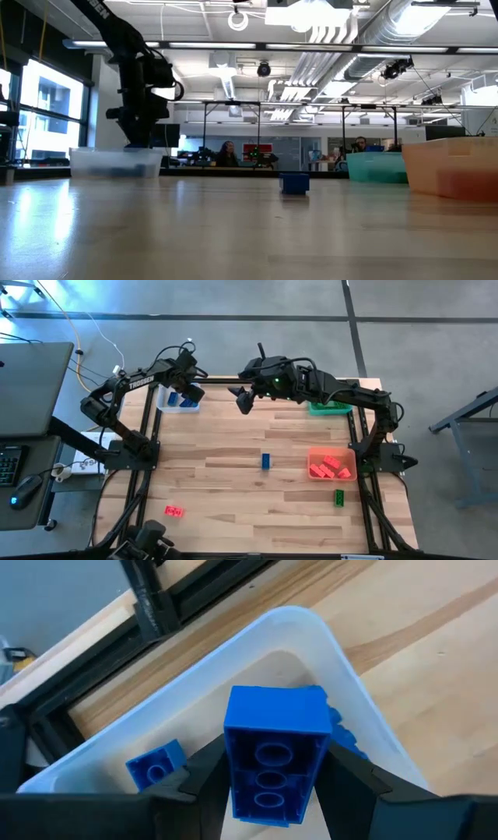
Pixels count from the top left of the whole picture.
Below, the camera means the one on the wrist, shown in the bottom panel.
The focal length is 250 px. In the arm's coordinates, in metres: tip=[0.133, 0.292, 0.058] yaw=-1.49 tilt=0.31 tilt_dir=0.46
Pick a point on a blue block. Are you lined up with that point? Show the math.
Blue block: at (274, 754)
Where the gripper would land: (273, 746)
Offset right in the picture ≈ 0.000 m
Offset up in the picture ≈ 0.004 m
Picture right, in the arm's axes = (cos(yaw), sin(yaw)) = (cos(-1.49), sin(-1.49)) = (0.081, -0.997)
Picture up, in the arm's axes = (-sin(yaw), cos(yaw)) = (0.997, 0.081)
Move = offset right × picture right + offset up × picture up = 0.000 × (0.081, -0.997) + 0.004 × (0.997, 0.081) = (0.004, 0.000) m
New position = tip + move = (0.133, 0.292) + (0.004, 0.000) = (0.137, 0.292) m
Length of the move = √(0.004² + 0.000²) = 0.004 m
Lined up (within 0.02 m)? 0.004 < 0.02, so yes
